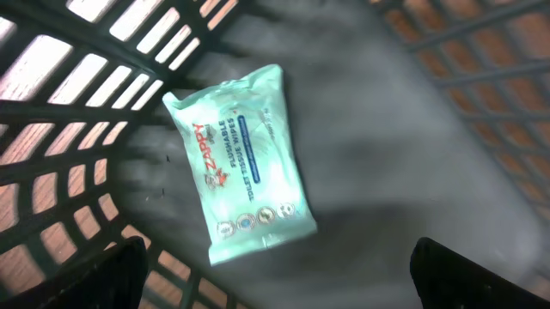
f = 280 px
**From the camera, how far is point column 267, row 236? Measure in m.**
0.21 metres.

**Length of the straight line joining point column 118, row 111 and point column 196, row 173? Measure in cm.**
6 centimetres.

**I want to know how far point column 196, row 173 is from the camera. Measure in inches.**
8 inches.

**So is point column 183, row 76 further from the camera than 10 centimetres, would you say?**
Yes.

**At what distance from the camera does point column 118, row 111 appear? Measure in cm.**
16 centimetres.

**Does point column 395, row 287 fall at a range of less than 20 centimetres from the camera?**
No.

